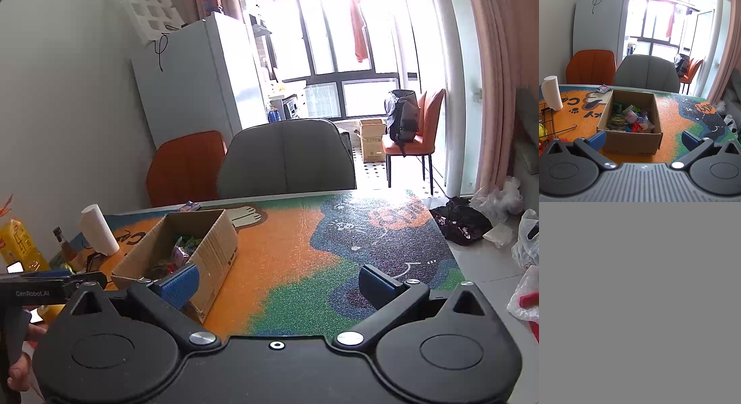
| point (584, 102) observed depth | 490 mm |
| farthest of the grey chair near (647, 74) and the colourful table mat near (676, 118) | the grey chair |
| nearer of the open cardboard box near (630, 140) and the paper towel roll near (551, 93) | the open cardboard box |
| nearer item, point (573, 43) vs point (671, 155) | point (671, 155) |
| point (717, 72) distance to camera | 1628 mm |
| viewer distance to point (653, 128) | 351 mm |
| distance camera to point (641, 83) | 849 mm |
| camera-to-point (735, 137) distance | 395 mm |
